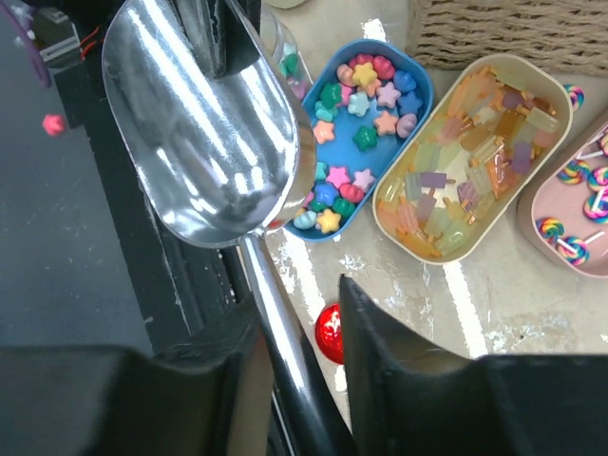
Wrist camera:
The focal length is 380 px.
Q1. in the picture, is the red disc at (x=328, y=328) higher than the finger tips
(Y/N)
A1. N

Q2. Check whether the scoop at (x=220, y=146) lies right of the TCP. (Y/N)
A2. N

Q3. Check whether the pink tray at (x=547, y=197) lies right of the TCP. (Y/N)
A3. Y

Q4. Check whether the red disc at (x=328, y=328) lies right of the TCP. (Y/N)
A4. Y

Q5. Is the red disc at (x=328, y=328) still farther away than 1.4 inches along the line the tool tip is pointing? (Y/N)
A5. Y

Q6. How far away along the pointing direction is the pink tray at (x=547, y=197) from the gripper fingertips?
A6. about 17.0 centimetres

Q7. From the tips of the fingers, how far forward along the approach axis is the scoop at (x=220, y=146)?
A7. about 2.4 centimetres

